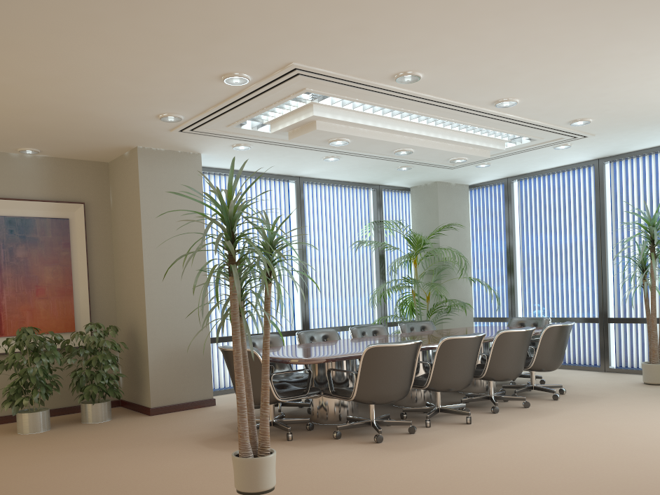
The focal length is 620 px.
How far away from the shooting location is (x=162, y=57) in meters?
4.60

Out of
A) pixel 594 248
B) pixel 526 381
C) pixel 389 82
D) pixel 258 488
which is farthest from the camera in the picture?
pixel 594 248

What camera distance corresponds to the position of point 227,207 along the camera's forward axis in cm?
336

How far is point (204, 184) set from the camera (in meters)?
8.45

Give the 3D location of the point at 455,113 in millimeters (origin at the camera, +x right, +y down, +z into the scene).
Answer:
(1239, -1318, 6320)

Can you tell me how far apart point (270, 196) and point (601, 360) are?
17.5 ft

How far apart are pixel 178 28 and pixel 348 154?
401cm

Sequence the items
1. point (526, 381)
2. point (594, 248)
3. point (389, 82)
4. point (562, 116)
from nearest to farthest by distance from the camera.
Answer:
point (389, 82) → point (562, 116) → point (526, 381) → point (594, 248)

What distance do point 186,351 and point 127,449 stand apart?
1965mm

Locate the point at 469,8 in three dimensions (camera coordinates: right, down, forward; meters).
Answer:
(0.87, -1.49, 4.06)

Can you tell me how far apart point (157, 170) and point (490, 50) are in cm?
402

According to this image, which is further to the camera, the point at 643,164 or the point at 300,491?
the point at 643,164

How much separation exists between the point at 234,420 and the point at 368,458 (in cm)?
216

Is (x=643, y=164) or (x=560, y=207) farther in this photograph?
(x=560, y=207)

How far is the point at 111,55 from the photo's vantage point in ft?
14.8

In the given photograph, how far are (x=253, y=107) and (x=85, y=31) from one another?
195 cm

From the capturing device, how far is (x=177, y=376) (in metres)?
7.08

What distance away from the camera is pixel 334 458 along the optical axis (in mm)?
4695

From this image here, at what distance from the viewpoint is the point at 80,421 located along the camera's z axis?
263 inches

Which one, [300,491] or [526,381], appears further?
[526,381]

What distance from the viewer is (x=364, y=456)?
4.72 meters

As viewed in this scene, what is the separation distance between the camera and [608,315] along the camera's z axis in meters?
8.80

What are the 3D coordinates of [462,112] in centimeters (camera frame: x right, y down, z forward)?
(131, -132, 631)
